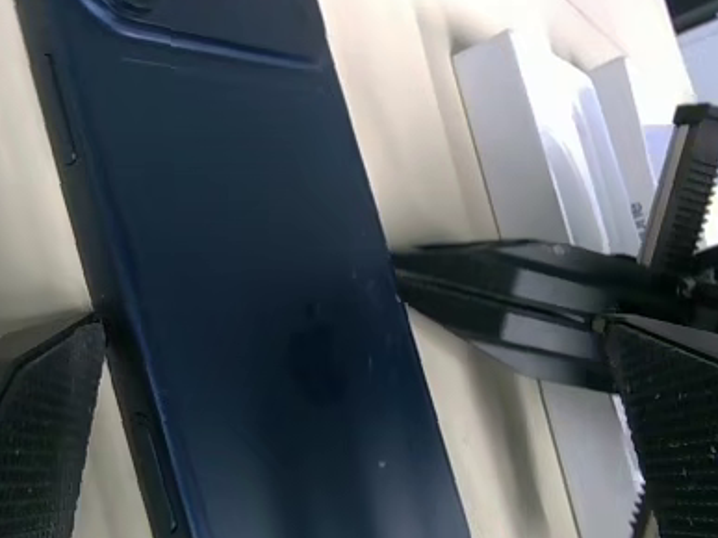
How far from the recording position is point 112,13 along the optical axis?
108 millimetres

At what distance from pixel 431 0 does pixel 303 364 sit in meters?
0.16

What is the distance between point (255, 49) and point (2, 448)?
93mm

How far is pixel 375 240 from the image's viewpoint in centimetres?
15.7

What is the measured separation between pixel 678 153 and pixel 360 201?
0.282 feet

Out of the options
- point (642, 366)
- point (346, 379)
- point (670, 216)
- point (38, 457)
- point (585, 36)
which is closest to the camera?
point (38, 457)

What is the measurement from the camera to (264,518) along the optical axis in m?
0.11

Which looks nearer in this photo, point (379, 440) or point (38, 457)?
point (38, 457)

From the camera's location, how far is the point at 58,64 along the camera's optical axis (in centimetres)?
10.1

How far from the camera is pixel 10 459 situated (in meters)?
0.07

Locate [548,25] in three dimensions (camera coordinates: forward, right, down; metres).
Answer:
(0.351, 0.088, -0.115)

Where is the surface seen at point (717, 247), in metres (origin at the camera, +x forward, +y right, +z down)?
(0.188, 0.088, -0.005)

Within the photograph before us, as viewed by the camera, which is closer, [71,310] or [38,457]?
[38,457]

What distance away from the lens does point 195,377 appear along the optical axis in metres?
0.10

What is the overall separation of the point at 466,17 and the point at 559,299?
0.462ft

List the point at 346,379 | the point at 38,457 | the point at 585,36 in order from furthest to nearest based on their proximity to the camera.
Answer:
the point at 585,36 → the point at 346,379 → the point at 38,457

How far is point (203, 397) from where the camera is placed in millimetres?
104

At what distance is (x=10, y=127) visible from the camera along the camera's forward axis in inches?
3.91

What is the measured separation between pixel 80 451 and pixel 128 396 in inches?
0.58

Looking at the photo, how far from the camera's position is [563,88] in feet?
0.93

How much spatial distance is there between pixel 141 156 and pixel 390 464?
0.247 ft

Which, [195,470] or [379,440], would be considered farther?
[379,440]

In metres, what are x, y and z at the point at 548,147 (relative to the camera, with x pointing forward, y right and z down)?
(0.237, 0.059, -0.038)
